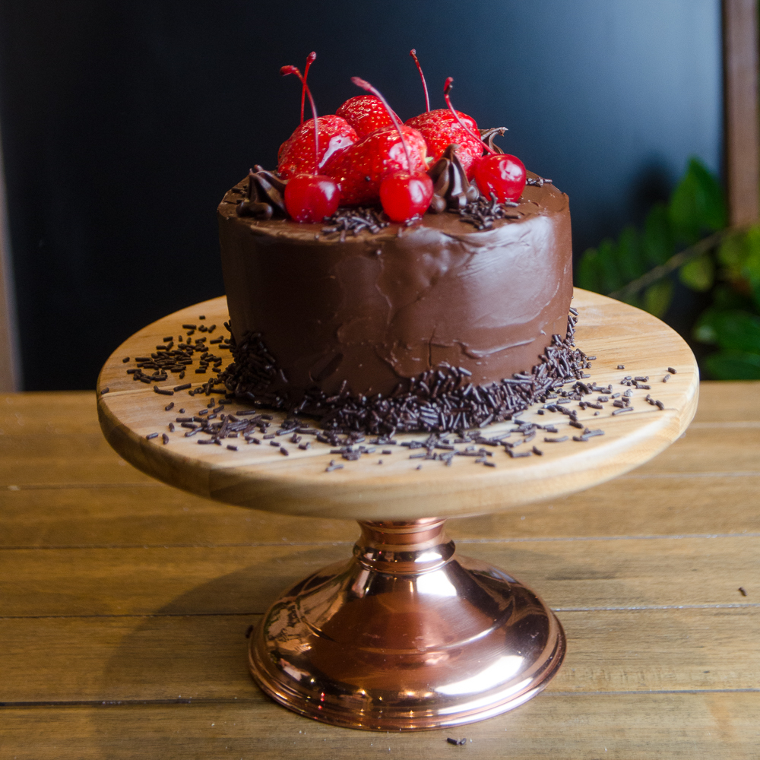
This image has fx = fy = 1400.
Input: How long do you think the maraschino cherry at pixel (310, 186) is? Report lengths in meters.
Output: 0.066 meters
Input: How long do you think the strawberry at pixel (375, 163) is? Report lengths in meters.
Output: 0.041 meters
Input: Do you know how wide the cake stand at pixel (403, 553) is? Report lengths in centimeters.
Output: 24.5 centimeters
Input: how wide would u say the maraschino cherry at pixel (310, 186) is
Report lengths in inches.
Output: 0.7 inches
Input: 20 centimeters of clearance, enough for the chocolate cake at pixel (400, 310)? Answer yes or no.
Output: Yes
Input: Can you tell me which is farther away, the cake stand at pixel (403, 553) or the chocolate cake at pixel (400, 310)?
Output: The cake stand
